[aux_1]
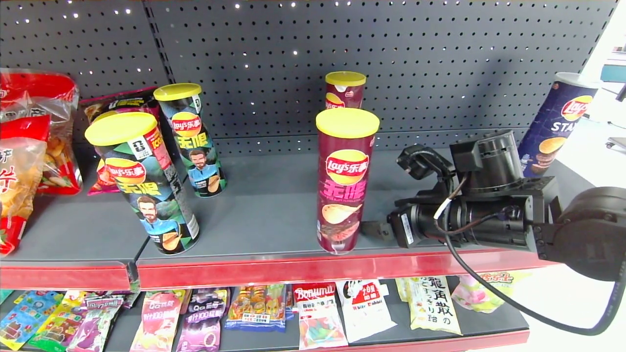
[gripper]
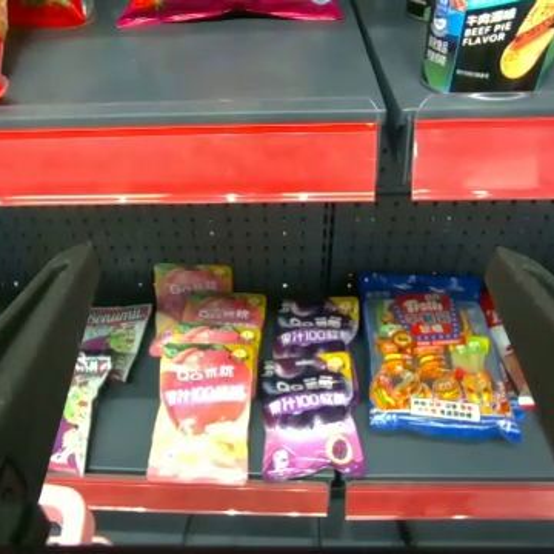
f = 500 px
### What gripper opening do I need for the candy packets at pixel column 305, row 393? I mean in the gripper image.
9.8 centimetres wide.

